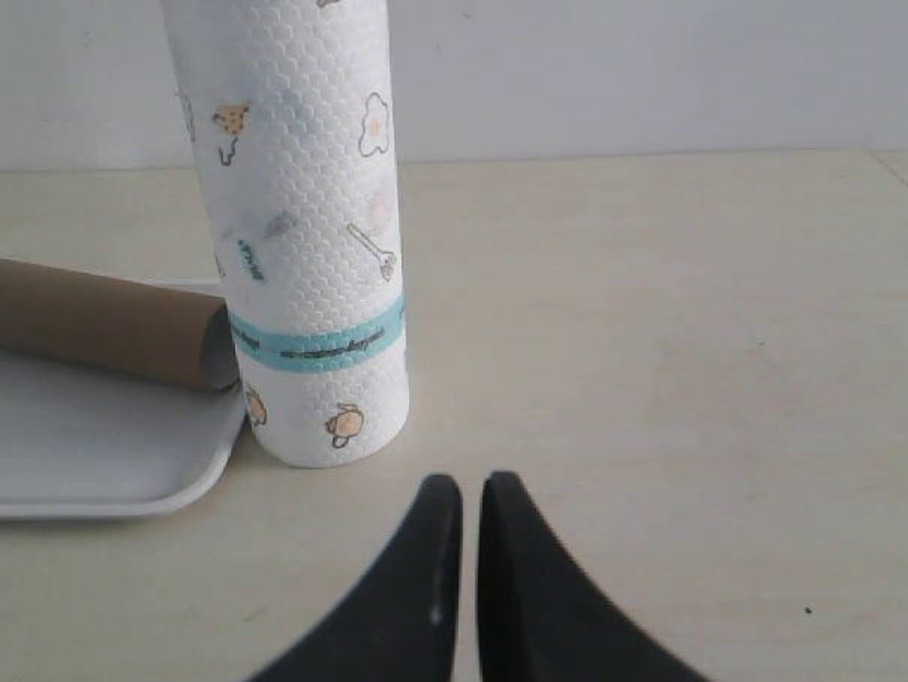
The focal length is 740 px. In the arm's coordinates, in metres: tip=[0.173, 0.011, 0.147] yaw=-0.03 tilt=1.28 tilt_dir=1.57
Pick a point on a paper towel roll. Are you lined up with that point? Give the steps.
Paper towel roll: at (285, 78)
Where the gripper would land if lowered vertically: below the image
Gap right in the image: about -0.067 m
Gap up in the image: about 0.188 m
Image right, in the arm's axes = (cos(yaw), sin(yaw)) = (cos(-0.03), sin(-0.03)) = (1.000, -0.030)
Image up, in the arm's axes = (-sin(yaw), cos(yaw)) = (0.030, 1.000)
Move = gap right * image right + gap up * image up = -0.067 * (1.000, -0.030) + 0.188 * (0.030, 1.000) = (-0.061, 0.190) m
Target = tip + move = (0.173, 0.011) + (-0.061, 0.190) = (0.112, 0.201) m
Length of the move = sqrt((-0.061)^2 + 0.190^2) = 0.200 m
Lined up (within 0.02 m)? 0.200 >= 0.02, so no
